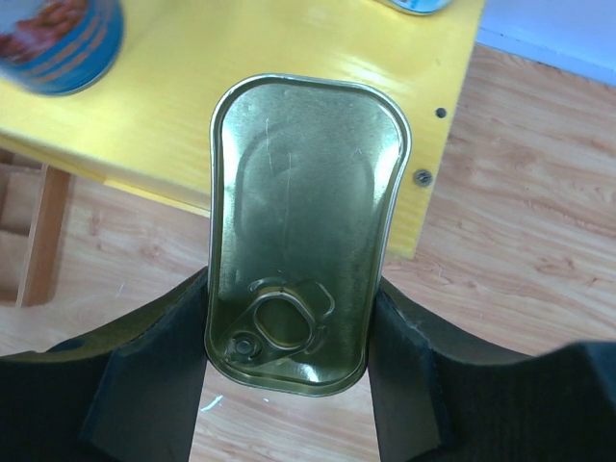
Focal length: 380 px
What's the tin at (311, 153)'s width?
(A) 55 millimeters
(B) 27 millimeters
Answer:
(A)
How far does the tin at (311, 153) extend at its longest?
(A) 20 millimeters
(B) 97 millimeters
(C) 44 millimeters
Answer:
(B)
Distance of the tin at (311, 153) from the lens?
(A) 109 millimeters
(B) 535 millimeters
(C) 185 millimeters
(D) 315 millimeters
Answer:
(A)
